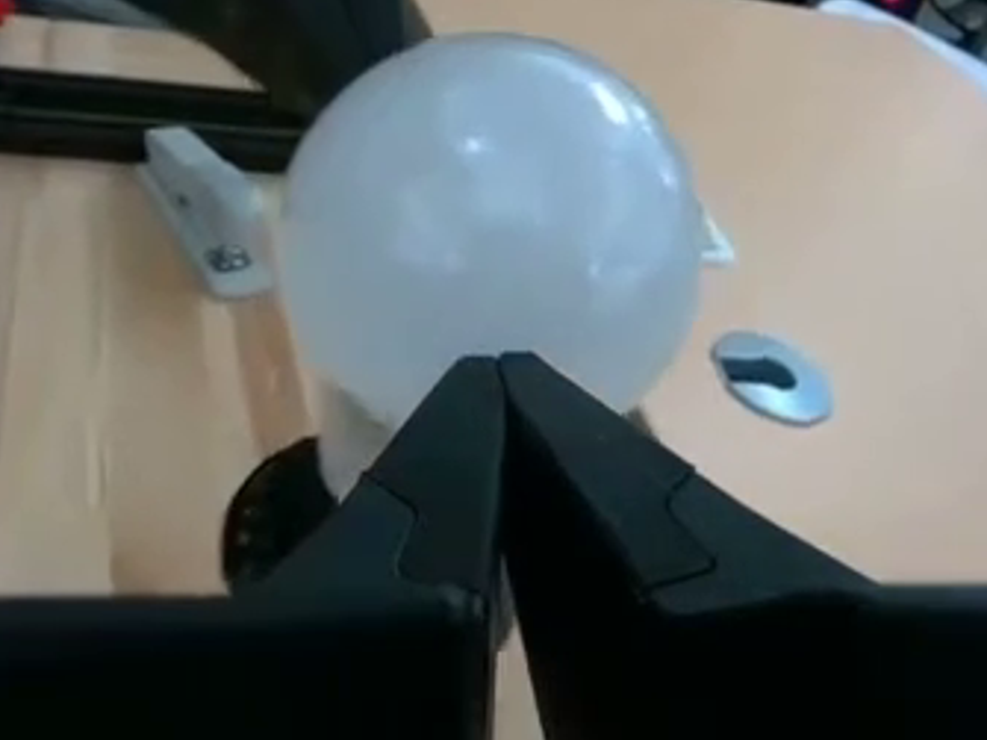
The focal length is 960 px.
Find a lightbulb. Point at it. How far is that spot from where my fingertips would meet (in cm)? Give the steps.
Where the fingertips would meet: pixel (522, 393), depth ≈ 10.9 cm
Lightbulb: pixel (487, 234), depth ≈ 11.4 cm
Ahead = object depth - fingertip depth = 11.4 - 10.9 = 0.5 cm
Right of the fingertips ≈ -0.4 cm
Down from the fingertips ≈ -1.8 cm
Total distance = sqrt(ahead^2 + right^2 + down^2) = sqrt(0.5^2 + (-0.4)^2 + (-1.8)^2) = 1.9 cm
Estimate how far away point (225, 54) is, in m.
0.172
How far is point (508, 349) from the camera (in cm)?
11.6
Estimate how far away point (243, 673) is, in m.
0.034
